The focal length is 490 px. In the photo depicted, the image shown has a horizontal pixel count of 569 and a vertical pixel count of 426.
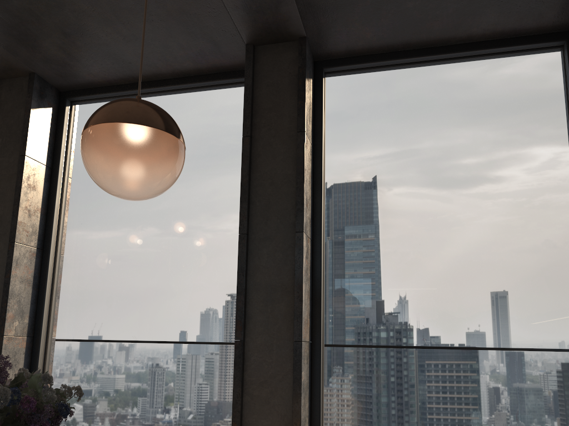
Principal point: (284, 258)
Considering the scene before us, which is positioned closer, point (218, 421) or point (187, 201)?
point (218, 421)

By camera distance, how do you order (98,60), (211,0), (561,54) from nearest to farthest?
(211,0) → (561,54) → (98,60)

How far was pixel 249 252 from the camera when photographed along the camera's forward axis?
9.23 ft

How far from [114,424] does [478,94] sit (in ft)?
9.95

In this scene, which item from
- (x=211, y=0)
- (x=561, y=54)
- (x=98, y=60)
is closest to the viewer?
(x=211, y=0)

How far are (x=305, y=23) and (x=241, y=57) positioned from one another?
0.53m

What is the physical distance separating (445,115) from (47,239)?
2767mm

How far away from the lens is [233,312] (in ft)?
10.0

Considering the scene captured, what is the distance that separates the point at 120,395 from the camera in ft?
10.3

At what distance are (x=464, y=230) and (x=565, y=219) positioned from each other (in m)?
0.53

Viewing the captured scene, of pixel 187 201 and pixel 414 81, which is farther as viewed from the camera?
pixel 187 201

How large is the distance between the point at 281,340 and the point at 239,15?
1835 millimetres

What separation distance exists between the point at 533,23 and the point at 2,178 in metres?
3.46

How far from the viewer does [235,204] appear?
3.18 meters

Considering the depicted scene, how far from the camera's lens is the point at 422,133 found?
2.97 m

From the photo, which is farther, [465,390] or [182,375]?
[182,375]

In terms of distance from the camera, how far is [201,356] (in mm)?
3053

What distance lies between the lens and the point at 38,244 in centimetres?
339

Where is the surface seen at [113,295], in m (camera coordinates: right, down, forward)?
(-1.14, 0.25, 3.28)

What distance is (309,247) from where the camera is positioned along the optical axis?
113 inches

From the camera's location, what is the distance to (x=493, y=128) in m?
2.87

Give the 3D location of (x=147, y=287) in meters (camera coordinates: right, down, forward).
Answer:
(-0.90, 0.19, 3.23)

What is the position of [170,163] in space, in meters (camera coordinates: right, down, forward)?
(-0.26, -0.22, 1.12)
